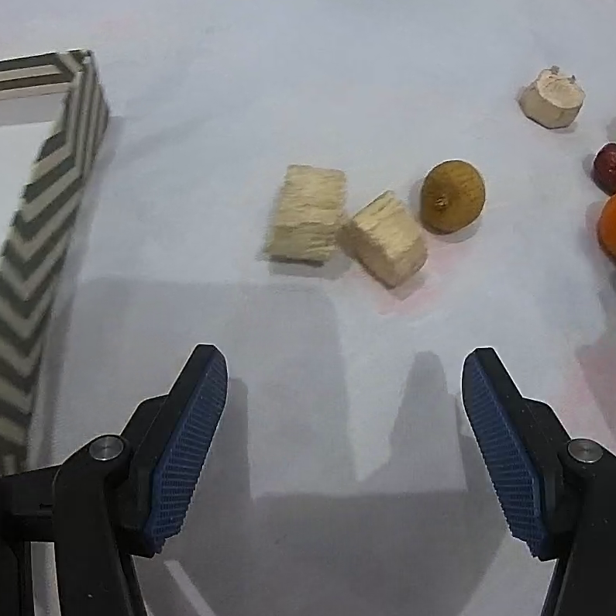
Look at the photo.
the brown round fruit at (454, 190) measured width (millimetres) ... 23
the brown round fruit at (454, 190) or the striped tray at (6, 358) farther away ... brown round fruit
